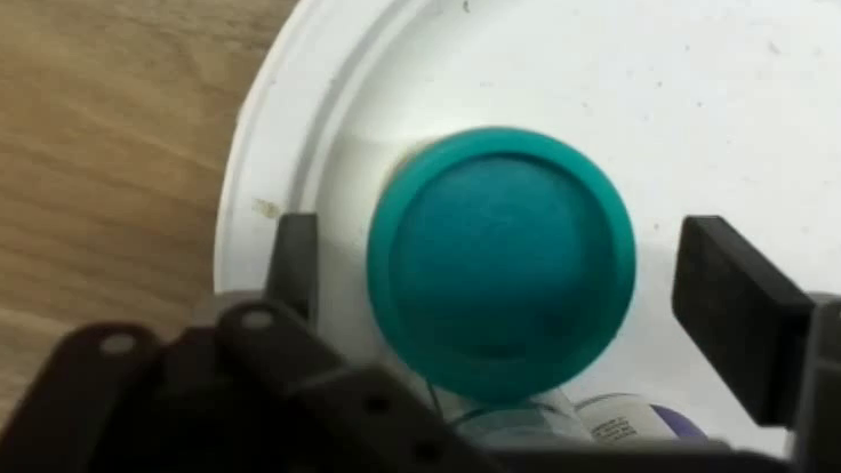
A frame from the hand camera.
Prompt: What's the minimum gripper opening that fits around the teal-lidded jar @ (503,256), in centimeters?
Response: Around 5.5 cm, I'd say.

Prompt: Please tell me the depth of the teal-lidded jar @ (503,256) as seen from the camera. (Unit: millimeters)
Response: Maybe 173 mm.

